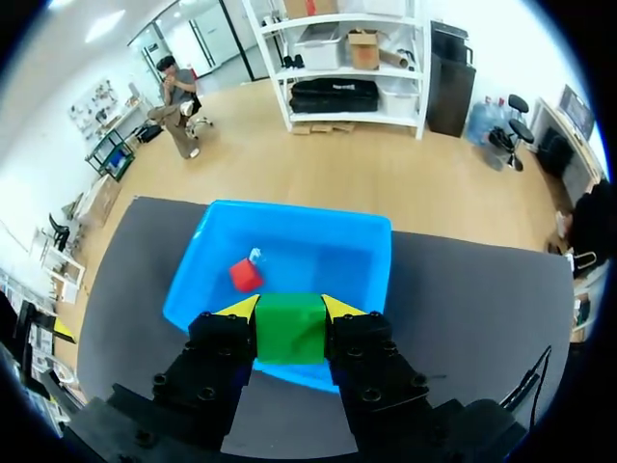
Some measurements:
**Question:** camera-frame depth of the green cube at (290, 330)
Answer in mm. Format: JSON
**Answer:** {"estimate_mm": 91}

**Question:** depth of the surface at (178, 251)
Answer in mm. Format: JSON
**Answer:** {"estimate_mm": 327}

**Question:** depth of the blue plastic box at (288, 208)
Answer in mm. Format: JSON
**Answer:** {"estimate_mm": 222}

